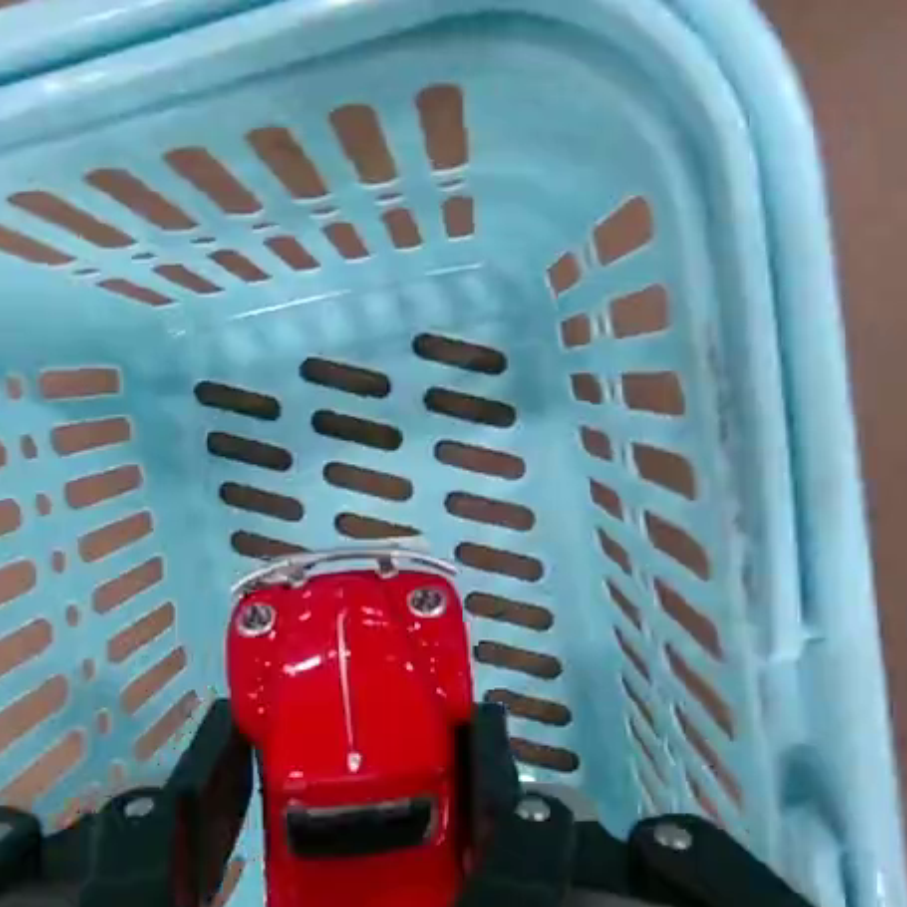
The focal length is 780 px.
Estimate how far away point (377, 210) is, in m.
0.228
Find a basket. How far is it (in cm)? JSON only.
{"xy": [166, 294], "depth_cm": 28.2}
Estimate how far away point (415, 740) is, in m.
0.127
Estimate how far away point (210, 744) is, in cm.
12.9
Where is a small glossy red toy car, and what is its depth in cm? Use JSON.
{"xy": [347, 662], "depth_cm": 13.1}
